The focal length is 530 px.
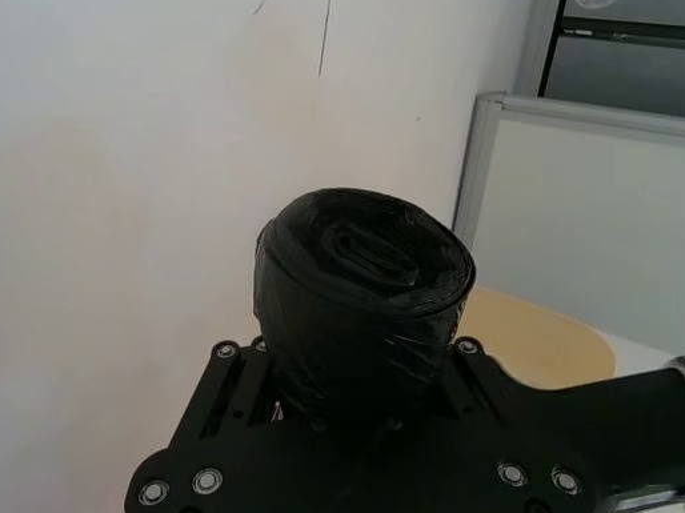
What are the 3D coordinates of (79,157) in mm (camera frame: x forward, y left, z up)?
(214, 110, 41)

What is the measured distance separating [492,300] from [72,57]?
1.550 ft

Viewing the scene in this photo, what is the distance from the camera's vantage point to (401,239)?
138mm

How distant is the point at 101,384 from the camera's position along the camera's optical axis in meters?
0.268

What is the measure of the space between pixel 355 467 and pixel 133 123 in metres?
0.189

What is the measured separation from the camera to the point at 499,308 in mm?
561

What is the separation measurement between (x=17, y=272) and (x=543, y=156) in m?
0.741

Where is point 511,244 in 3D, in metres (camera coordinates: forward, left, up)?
(0.851, -0.271, 0.020)

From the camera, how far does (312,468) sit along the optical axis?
107mm

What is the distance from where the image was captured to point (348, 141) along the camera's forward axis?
43.8 centimetres

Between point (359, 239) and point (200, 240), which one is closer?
point (359, 239)

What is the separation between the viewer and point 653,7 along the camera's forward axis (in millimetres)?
975

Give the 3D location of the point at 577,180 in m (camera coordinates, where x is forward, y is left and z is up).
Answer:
(0.782, -0.348, 0.113)

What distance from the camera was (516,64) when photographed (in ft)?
3.130

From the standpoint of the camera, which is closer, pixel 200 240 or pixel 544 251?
pixel 200 240

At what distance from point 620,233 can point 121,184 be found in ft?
2.459

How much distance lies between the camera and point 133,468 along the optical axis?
1.022ft

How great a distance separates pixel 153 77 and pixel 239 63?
6.2 cm

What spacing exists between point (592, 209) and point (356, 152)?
48.8cm

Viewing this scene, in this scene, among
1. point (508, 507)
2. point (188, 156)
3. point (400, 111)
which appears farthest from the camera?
point (400, 111)

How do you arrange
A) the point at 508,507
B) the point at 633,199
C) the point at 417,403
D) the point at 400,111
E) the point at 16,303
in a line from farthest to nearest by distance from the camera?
the point at 633,199 → the point at 400,111 → the point at 16,303 → the point at 417,403 → the point at 508,507

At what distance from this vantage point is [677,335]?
31.57 inches

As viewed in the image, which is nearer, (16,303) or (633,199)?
(16,303)
